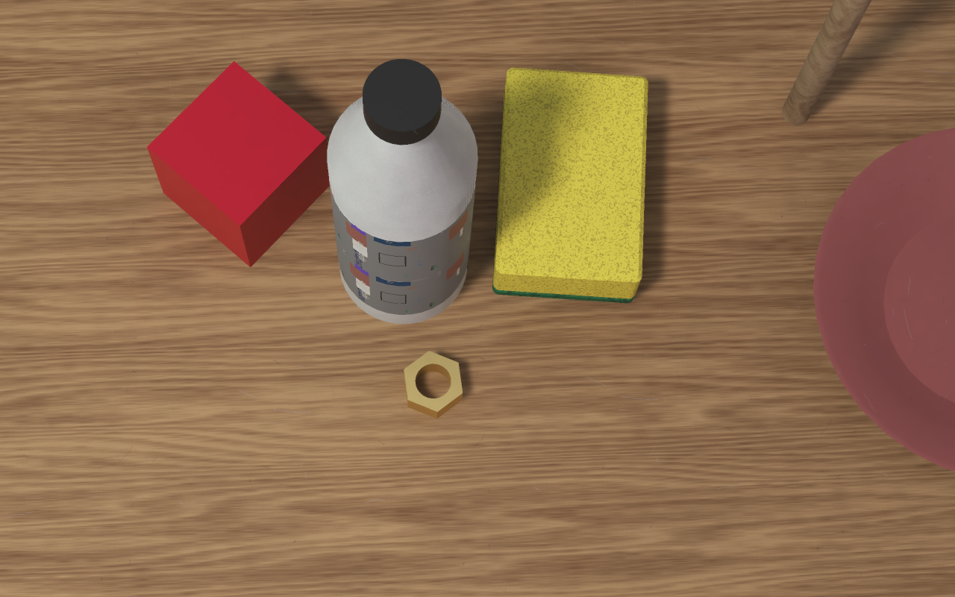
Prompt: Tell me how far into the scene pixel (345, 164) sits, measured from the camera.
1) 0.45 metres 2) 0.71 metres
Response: 2

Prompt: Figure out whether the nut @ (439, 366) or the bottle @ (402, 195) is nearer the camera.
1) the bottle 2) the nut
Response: 1

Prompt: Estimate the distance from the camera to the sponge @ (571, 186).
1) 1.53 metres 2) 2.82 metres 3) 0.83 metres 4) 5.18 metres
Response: 3

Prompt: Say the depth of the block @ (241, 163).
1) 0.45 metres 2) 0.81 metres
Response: 2

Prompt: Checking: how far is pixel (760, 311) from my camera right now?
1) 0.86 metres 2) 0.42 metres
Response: 1

